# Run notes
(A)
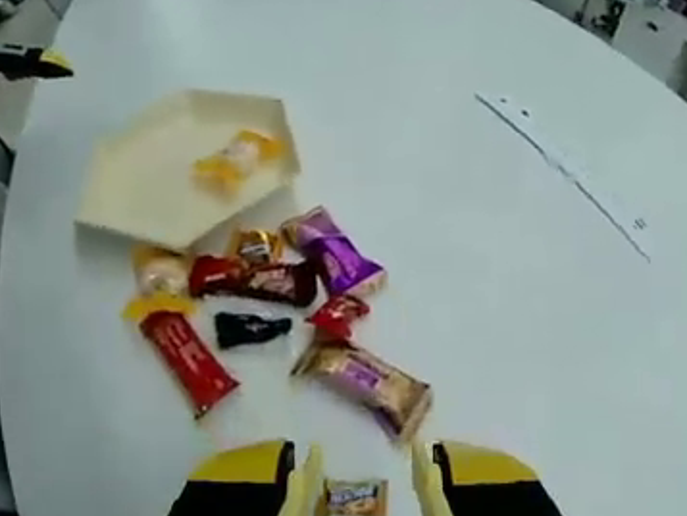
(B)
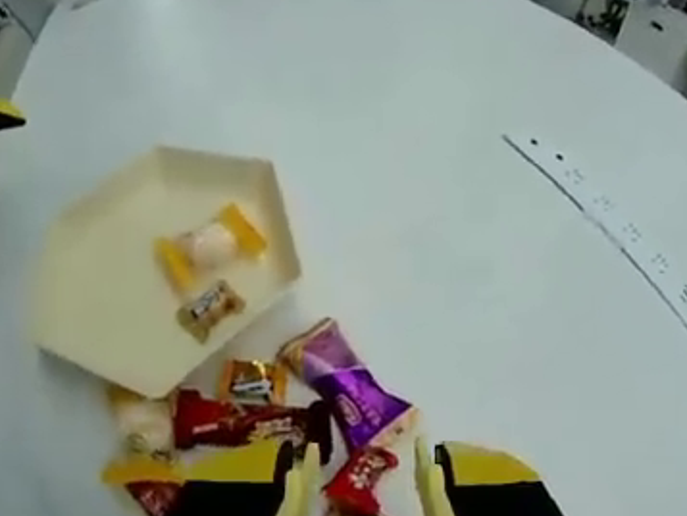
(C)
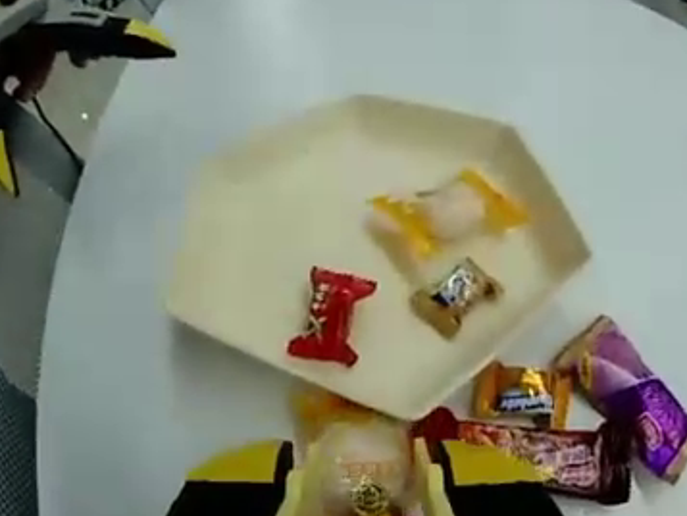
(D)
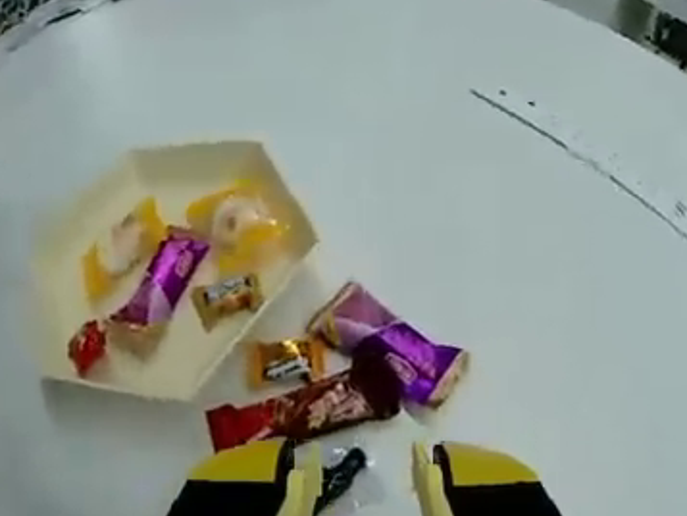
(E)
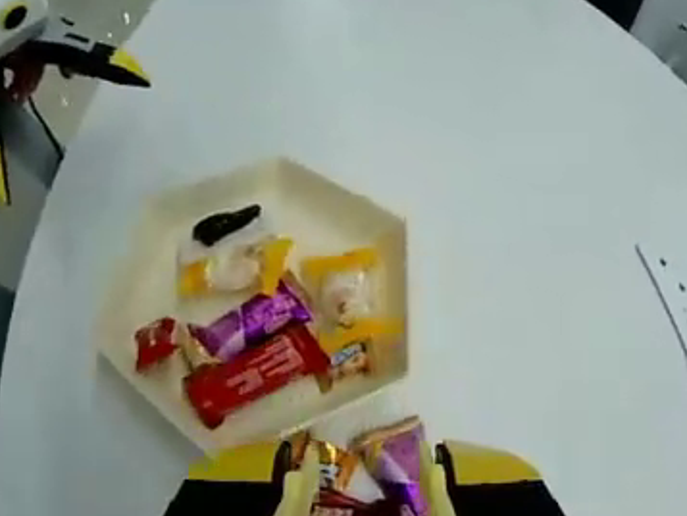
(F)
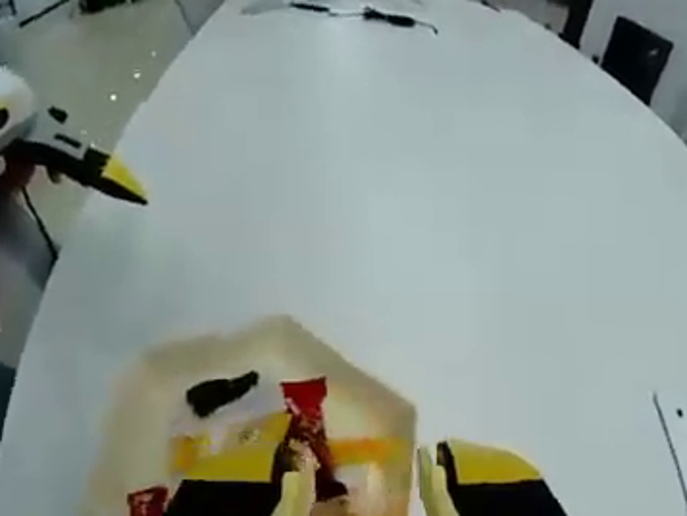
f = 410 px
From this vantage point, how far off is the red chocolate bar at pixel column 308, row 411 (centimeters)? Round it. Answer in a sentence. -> The distance from the camera to the red chocolate bar at pixel column 308, row 411 is 25 centimeters.
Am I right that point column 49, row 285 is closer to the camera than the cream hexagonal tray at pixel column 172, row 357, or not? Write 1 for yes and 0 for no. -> 0
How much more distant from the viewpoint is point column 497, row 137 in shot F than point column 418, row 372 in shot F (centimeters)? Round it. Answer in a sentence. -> The additional distance from the camera to point column 497, row 137 in shot F, beyond point column 418, row 372 in shot F, is 26 centimeters.
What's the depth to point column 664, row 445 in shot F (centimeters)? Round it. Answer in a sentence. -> Seen from the camera, point column 664, row 445 in shot F lies at a depth of 26 centimeters.
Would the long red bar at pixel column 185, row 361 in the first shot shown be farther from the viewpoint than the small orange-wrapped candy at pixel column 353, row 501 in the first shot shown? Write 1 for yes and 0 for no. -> 1
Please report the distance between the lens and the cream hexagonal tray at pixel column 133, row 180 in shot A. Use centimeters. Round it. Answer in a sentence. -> Along the camera's viewing axis, the cream hexagonal tray at pixel column 133, row 180 in shot A is 35 centimeters out.
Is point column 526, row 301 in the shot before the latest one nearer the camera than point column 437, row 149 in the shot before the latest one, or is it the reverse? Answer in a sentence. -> Of point column 526, row 301 in the shot before the latest one and point column 437, row 149 in the shot before the latest one, the lower depth value goes to point column 526, row 301 in the shot before the latest one.
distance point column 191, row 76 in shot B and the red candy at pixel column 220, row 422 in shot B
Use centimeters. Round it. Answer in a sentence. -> Measured in 3D, the distance from point column 191, row 76 in shot B to the red candy at pixel column 220, row 422 in shot B is 45 centimeters.
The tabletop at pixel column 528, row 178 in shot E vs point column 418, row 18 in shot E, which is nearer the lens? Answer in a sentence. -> Between point column 418, row 18 in shot E and the tabletop at pixel column 528, row 178 in shot E, the nearer to the camera turns out to be the tabletop at pixel column 528, row 178 in shot E.
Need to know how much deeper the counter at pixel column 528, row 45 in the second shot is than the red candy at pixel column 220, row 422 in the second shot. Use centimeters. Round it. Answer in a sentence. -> How much farther the counter at pixel column 528, row 45 in the second shot is than the red candy at pixel column 220, row 422 in the second shot from the camera: 40 centimeters.
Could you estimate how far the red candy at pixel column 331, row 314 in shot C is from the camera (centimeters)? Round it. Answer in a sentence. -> The distance between the lens and the red candy at pixel column 331, row 314 in shot C is 18 centimeters.
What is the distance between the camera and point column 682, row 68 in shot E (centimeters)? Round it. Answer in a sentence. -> The camera depth at point column 682, row 68 in shot E is 171 centimeters.
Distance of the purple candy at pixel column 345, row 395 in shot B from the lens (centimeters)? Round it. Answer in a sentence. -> As far as I can tell, the purple candy at pixel column 345, row 395 in shot B is 22 centimeters from the camera.
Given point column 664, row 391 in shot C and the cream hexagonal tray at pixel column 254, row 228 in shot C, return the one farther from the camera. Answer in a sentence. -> Comparing how far point column 664, row 391 in shot C and the cream hexagonal tray at pixel column 254, row 228 in shot C are from the camera, the farther is the cream hexagonal tray at pixel column 254, row 228 in shot C.
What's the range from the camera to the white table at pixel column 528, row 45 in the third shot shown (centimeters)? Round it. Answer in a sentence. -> The white table at pixel column 528, row 45 in the third shot shown has a depth from the camera of 42 centimeters.
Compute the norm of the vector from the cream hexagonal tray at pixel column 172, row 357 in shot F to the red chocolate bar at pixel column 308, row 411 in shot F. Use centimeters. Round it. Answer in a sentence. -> The 3D distance between the cream hexagonal tray at pixel column 172, row 357 in shot F and the red chocolate bar at pixel column 308, row 411 in shot F comes to 10 centimeters.
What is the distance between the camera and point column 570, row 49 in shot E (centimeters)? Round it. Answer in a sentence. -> Seen from the camera, point column 570, row 49 in shot E lies at a depth of 62 centimeters.
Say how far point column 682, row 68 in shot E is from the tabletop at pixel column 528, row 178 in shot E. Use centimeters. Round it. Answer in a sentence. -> Taking depth into account, point column 682, row 68 in shot E and the tabletop at pixel column 528, row 178 in shot E are 264 centimeters apart.
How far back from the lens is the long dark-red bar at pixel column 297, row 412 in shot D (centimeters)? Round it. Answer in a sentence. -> The range from the camera to the long dark-red bar at pixel column 297, row 412 in shot D is 19 centimeters.
